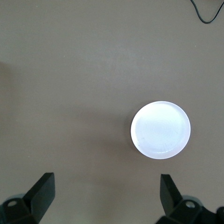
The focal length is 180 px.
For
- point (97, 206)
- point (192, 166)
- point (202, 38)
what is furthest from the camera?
point (97, 206)

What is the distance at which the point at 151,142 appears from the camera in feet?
1.879

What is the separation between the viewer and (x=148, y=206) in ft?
1.998

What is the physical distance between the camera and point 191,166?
58.0 cm

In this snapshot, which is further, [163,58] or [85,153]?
[85,153]

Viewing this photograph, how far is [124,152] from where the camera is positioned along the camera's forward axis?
59.0 centimetres

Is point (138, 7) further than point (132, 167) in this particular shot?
No

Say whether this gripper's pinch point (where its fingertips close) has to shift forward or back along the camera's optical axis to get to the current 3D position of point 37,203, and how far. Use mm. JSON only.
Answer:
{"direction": "back", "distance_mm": 42}

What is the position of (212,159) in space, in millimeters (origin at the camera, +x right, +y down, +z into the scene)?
(330, 156, 572)

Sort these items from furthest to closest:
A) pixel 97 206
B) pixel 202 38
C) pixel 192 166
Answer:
pixel 97 206, pixel 192 166, pixel 202 38

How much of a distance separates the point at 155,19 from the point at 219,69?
0.248 m

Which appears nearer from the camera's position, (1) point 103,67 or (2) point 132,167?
(1) point 103,67

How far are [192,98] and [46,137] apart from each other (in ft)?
1.583

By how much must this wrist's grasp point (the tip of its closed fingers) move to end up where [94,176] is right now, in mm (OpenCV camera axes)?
(-57, 157, 444)

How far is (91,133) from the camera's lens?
0.589 m

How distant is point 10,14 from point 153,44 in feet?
1.451

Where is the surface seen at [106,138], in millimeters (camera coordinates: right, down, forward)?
(-18, 86, 588)

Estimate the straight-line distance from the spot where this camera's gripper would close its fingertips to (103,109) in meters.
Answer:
0.419

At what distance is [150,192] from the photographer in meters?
0.602

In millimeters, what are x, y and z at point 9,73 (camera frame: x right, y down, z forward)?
(-322, -120, 582)

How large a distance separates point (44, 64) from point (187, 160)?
1.813 feet

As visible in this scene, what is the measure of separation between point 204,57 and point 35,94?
539 millimetres

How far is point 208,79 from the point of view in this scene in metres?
0.541

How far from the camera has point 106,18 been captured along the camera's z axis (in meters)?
0.539

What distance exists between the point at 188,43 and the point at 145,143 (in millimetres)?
334

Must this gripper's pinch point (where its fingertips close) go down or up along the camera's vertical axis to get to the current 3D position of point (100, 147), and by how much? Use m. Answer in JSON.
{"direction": "down", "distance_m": 0.056}

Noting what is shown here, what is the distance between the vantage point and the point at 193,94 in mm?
550
